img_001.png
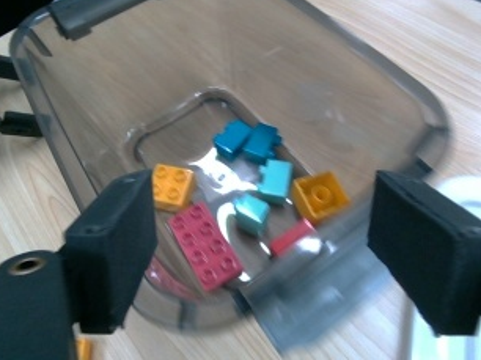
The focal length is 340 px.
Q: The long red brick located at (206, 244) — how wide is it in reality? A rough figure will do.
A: ~31 mm
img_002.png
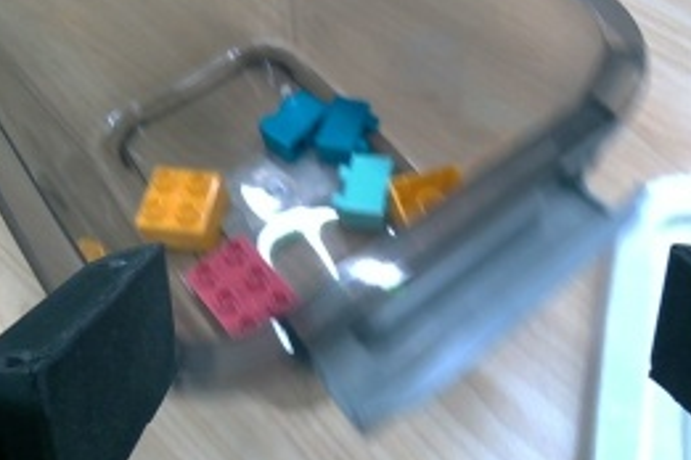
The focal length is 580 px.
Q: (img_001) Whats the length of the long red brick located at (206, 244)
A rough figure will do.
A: ~63 mm
